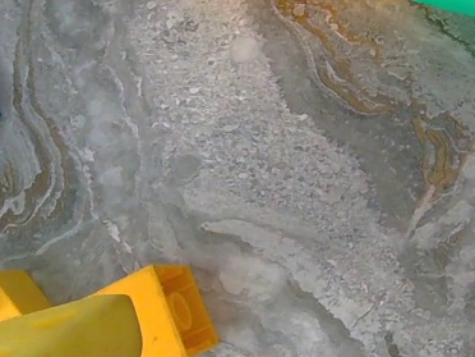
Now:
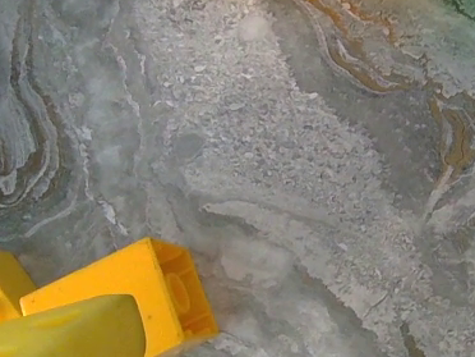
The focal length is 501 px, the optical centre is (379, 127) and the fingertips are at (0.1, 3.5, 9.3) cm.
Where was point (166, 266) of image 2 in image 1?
[168, 286]
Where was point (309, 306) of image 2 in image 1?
[301, 318]
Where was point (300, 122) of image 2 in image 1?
[291, 143]
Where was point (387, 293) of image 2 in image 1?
[373, 306]
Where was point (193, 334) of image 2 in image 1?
[195, 349]
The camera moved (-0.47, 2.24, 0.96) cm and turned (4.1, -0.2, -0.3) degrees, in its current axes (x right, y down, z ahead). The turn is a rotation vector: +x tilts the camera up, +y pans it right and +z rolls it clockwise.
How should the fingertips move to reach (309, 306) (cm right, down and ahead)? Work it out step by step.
Match in image 1: (301, 318)
Lens distortion: small
With the camera's turn undone = (301, 318) rotated by (-4.1, 0.2, 0.3) degrees = (299, 360)
Shift in y = 360 - 306 = 54 px
Pixels from centre = 360 - 127 = 233 px
Depth = (focal length · move down - pixels from centre · move ahead) / shift = (501 · 2.24 - 233 · 0.96) / 54 = (1122.24 - 223.68) / 54 = 898.56 / 54 = 16.6 cm
Right of the camera = (x - centre x) · depth / focal length = (309 - 379) · 16.6 / 501 = -2.3 cm
Down from the camera = (y - centre y) · depth / focal length = (306 - 127) · 16.6 / 501 = 5.9 cm
Offset = (right, down, depth) - fingertips = (-2.3, 5.9, 16.6) - (0.1, 3.5, 9.3) = (-2.4, 2.4, 7.3) cm
Would the fingertips close on that exact spot? no
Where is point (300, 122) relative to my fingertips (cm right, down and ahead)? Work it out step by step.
Match in image 1: (291, 143)
Lens distortion: small
With the camera's turn undone = (291, 143) rotated by (-4.1, 0.2, 0.3) degrees = (292, 179)
Shift in y = 179 - 122 = 57 px
Pixels from centre = 179 - 127 = 52 px
Depth = (focal length · move down - pixels from centre · move ahead) / shift = (501 · 2.24 - 52 · 0.96) / 57 = (1122.24 - 49.92) / 57 = 1072.32 / 57 = 18.8 cm
Right of the camera = (x - centre x) · depth / focal length = (300 - 379) · 18.8 / 501 = -3.0 cm
Down from the camera = (y - centre y) · depth / focal length = (122 - 127) · 18.8 / 501 = -0.2 cm
Offset = (right, down, depth) - fingertips = (-3.0, -0.2, 18.8) - (0.1, 3.5, 9.3) = (-3.1, -3.7, 9.5) cm
Would the fingertips close on that exact spot? no
